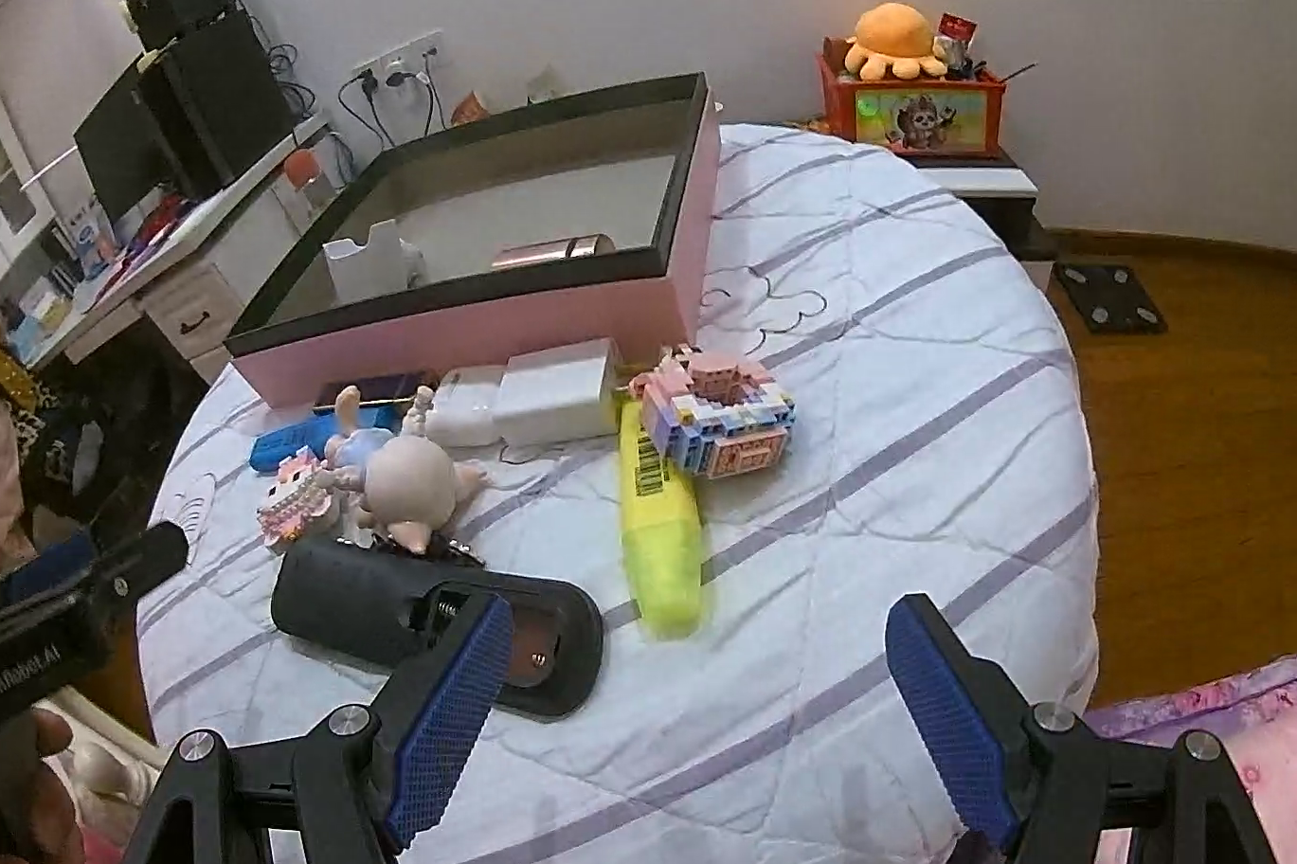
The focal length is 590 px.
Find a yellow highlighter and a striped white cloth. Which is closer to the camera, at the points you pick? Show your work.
Yellow highlighter: at (662, 530), depth ≈ 18.8 cm
Striped white cloth: at (678, 855), depth ≈ 13.5 cm
Comparison: 13.5 < 18.8
Closer to the camera: striped white cloth
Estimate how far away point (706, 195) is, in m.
0.31
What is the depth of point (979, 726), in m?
0.07
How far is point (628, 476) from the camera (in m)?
0.21
